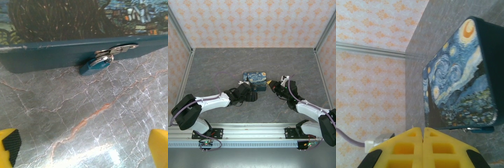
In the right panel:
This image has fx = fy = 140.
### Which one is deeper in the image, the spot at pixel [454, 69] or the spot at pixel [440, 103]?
The spot at pixel [440, 103]

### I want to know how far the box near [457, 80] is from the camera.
0.178 m

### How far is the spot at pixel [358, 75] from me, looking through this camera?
0.789 m

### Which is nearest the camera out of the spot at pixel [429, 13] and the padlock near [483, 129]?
The padlock near [483, 129]

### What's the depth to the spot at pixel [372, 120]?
0.739 m

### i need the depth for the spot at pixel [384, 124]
0.753 m

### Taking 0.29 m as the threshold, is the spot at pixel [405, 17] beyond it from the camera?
Yes

